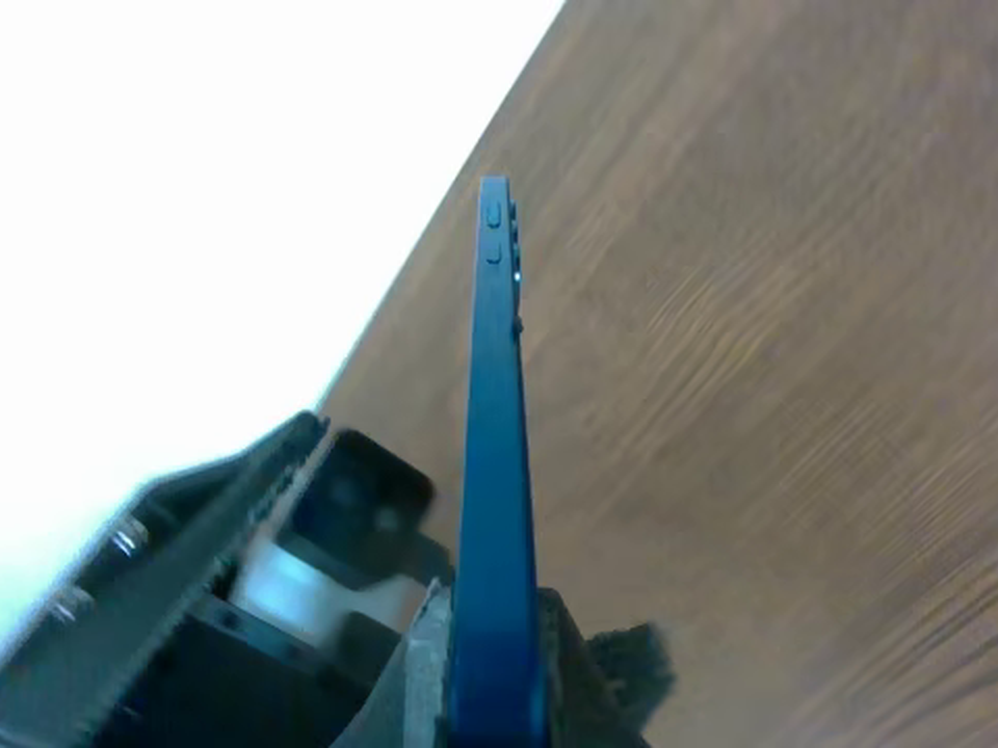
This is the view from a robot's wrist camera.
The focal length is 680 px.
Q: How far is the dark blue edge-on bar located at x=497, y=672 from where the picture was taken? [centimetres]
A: 6.9 cm
